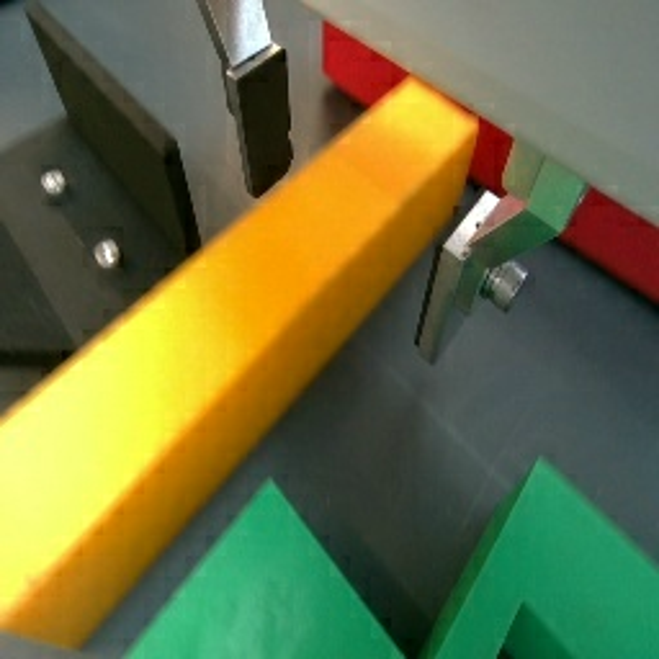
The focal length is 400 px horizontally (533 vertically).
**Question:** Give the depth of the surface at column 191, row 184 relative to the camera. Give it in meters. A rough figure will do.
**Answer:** Approx. 0.21 m.

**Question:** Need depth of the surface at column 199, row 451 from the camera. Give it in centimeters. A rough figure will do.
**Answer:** Approx. 12 cm.

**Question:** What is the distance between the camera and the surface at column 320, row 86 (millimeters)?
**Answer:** Approx. 248 mm.

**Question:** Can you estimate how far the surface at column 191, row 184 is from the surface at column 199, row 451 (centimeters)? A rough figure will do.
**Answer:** Approx. 13 cm.

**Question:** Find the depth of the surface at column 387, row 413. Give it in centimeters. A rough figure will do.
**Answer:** Approx. 15 cm.

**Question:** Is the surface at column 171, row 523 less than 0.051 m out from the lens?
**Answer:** Nope.

